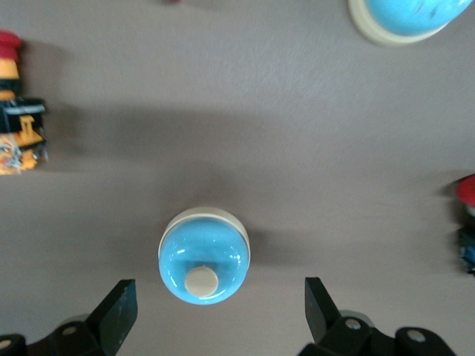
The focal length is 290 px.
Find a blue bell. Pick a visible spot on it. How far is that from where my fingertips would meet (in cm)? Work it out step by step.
Where the fingertips would meet: pixel (220, 283), depth: about 16.4 cm
Blue bell: pixel (204, 256), depth: about 17.2 cm
Forward = object depth - fingertip depth = 17.2 - 16.4 = 0.8 cm
Right of the fingertips: about -1.0 cm
Down from the fingertips: about -1.4 cm
Straight-line distance = sqrt(forward^2 + right^2 + down^2) = sqrt(0.8^2 + (-1.0)^2 + (-1.4)^2) = 1.9 cm
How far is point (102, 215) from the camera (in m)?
0.196
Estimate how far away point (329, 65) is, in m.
0.176
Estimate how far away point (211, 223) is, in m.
0.181
